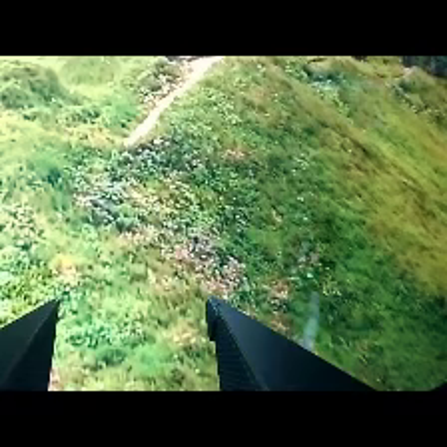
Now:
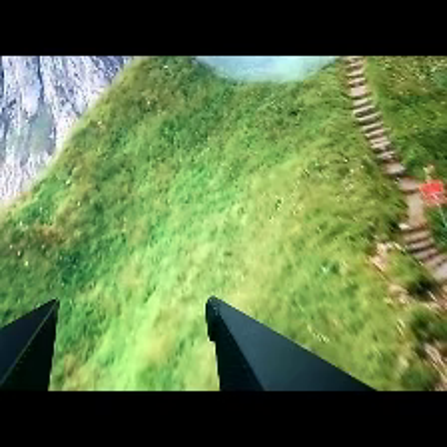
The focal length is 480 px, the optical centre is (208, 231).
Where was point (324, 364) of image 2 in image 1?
on the gripper
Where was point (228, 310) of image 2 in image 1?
on the gripper
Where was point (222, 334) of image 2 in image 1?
on the gripper
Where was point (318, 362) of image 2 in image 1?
on the gripper
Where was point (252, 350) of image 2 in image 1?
on the gripper
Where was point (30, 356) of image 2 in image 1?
on the gripper
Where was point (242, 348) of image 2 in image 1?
on the gripper
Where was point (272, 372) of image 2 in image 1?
on the gripper
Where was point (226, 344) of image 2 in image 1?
on the gripper
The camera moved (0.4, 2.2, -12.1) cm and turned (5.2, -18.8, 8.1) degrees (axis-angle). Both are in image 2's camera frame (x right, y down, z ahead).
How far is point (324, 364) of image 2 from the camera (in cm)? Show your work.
Match in image 1: it moves with the camera, so can't triangulate
Estimated depth ≈ 11.3 cm
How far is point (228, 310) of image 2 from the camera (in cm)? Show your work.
Match in image 1: it moves with the camera, so can't triangulate
Estimated depth ≈ 15.0 cm
